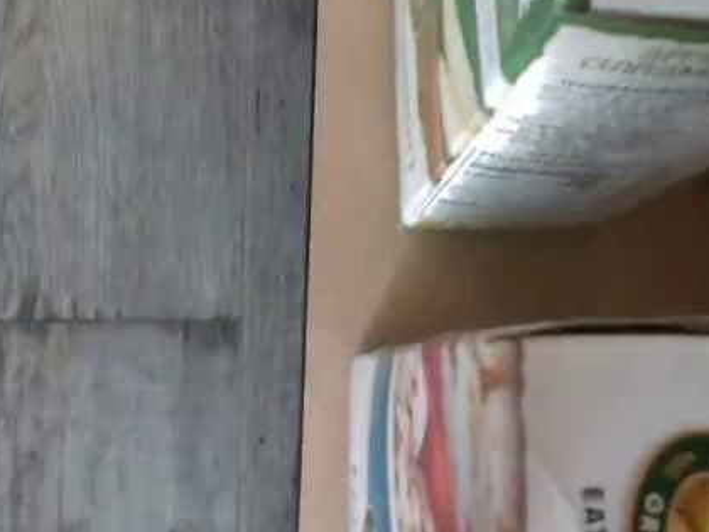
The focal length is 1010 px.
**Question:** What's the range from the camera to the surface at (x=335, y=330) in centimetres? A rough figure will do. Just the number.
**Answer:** 33

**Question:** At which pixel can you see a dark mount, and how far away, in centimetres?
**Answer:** No dark mount in view

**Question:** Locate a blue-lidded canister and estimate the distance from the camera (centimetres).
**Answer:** No blue-lidded canister in view

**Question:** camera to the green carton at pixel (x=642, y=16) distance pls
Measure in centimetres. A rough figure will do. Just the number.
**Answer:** 13

